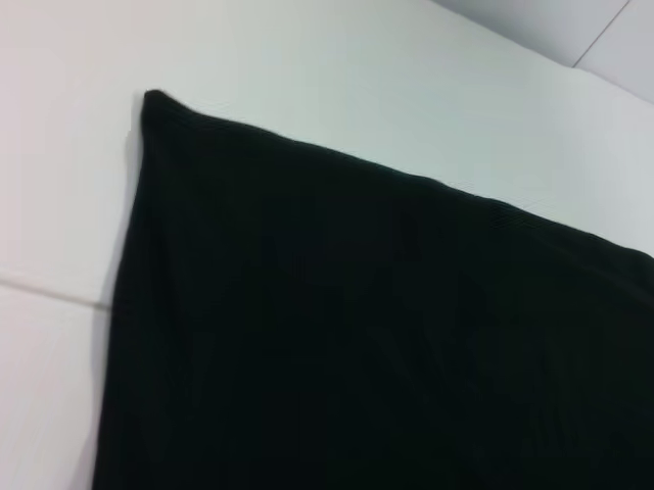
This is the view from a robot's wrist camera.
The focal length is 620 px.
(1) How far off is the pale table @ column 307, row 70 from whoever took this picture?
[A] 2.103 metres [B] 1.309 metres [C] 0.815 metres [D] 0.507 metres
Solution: D
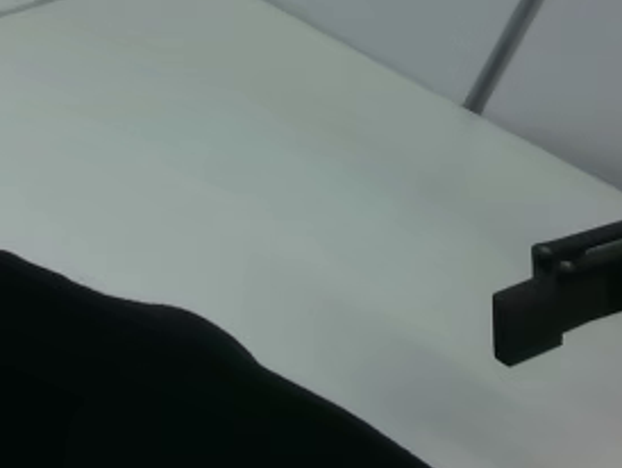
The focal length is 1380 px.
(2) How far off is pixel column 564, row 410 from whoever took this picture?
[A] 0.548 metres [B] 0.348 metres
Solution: A
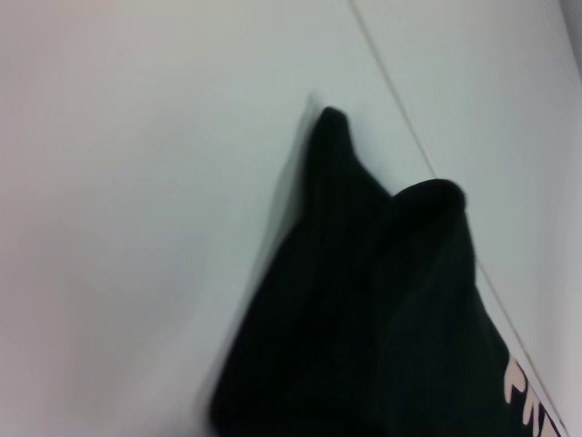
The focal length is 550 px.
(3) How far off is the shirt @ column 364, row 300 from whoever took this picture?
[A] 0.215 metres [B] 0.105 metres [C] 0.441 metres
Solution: A
